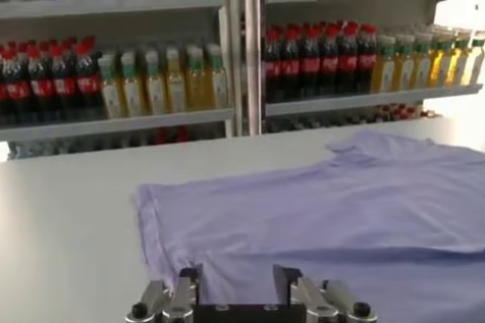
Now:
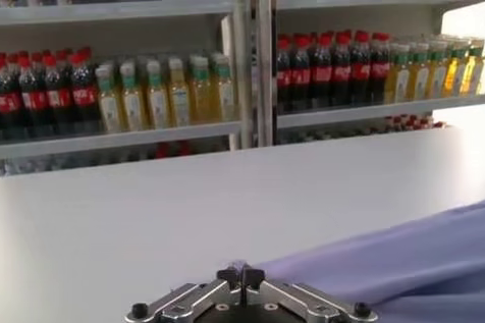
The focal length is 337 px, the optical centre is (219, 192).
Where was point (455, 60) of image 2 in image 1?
[441, 52]
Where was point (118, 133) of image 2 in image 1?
[119, 119]
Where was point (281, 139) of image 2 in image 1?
[273, 126]
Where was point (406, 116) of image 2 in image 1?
[395, 105]
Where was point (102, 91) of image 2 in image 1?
[104, 79]
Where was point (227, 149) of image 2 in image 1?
[223, 135]
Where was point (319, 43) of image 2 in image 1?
[308, 34]
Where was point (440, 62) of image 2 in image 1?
[425, 54]
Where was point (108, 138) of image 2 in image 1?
[110, 123]
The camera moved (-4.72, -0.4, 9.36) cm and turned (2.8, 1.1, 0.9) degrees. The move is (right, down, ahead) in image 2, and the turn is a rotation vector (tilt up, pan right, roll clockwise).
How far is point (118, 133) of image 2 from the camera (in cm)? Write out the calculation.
In image 1: (119, 119)
Lens distortion: small
Without the rotation = (119, 119) rotated by (-2.8, -1.1, -0.9) degrees = (112, 137)
Shift in x = 112 − 118 = -6 px, too small to triangulate
Depth by eye ≈ 102.9 cm
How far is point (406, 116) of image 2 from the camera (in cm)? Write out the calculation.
In image 1: (395, 105)
Lens distortion: small
Without the rotation = (395, 105) rotated by (-2.8, -1.1, -0.9) degrees = (384, 120)
Shift in x = 384 − 406 = -22 px
Pixels from centre = 384 − 219 = 165 px
Depth = (focal length × move right − pixels from centre × move ahead) ÷ shift = (337 × (-4.72) − 165 × 9.36) ÷ (-22) = (-1590.64 − 1544.4) ÷ (-22) = -3135.04 ÷ (-22) = 142.5 cm
